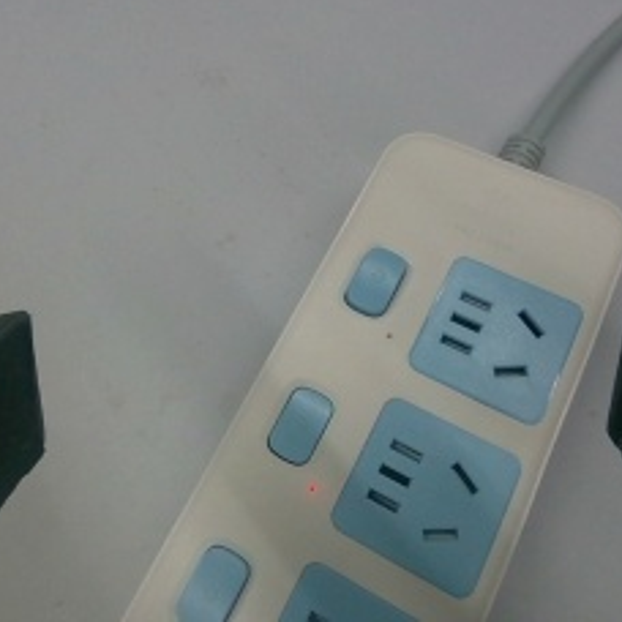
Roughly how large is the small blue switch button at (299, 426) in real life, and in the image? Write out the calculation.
Real size ≈ 1.8 cm
Edge pixels: (283, 459), (316, 393)
Apparent size = √((316 − 283)² + (459 − 393)²) = 74 px
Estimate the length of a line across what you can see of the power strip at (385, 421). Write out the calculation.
Real size ≈ 6.8 cm
Edge pixels: (270, 358), (530, 501)
Apparent size = √((530 − 270)² + (501 − 358)²) = 297 px
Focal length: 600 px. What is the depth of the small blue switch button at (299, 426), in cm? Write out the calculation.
Distance = focal length × real size / apparent size = 600 × 1.8 / 74 = 14.6 cm
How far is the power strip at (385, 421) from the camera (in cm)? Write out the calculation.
Distance = focal length × real size / apparent size = 600 × 6.8 / 297 = 13.7 cm
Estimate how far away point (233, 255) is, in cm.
19.4
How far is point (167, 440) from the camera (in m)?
0.175
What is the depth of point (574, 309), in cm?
14.6
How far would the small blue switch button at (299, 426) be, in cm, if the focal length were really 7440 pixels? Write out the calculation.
Distance = focal length × real size / apparent size = 7440 × 1.8 / 74 = 181.0 cm
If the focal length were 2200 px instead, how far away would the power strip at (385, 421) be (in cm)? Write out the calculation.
Distance = focal length × real size / apparent size = 2200 × 6.8 / 297 = 50.4 cm
